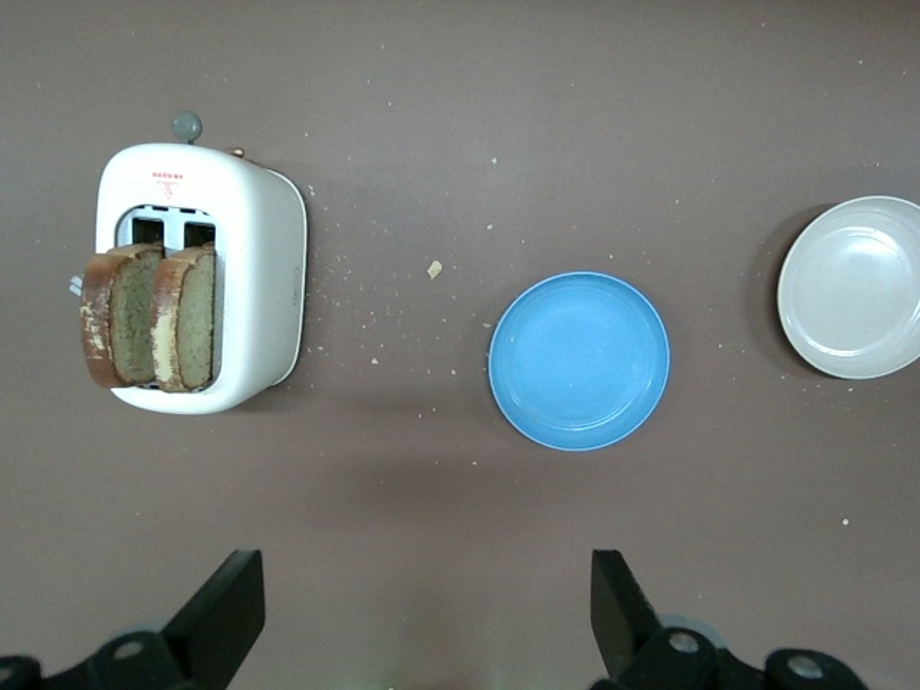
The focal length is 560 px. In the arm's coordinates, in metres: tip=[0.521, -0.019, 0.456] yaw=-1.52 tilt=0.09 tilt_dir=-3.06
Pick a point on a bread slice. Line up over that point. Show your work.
Bread slice: at (117, 293)
Going straight down, the gripper lands at: (454, 332)
Offset right in the picture ≈ -0.229 m
Offset up in the picture ≈ 0.065 m
Picture right, in the arm's axes = (cos(yaw), sin(yaw)) = (cos(-1.52), sin(-1.52)) = (0.051, -0.999)
Picture up, in the arm's axes = (-sin(yaw), cos(yaw)) = (0.999, 0.051)
Move = offset right × picture right + offset up × picture up = -0.229 × (0.051, -0.999) + 0.065 × (0.999, 0.051) = (0.053, 0.232) m
Target = tip + move = (0.521, -0.019) + (0.053, 0.232) = (0.574, 0.213) m
Length of the move = √(0.053² + 0.232²) = 0.238 m
Lined up to begin with (within 0.02 m)? 0.238 ≥ 0.02, so no
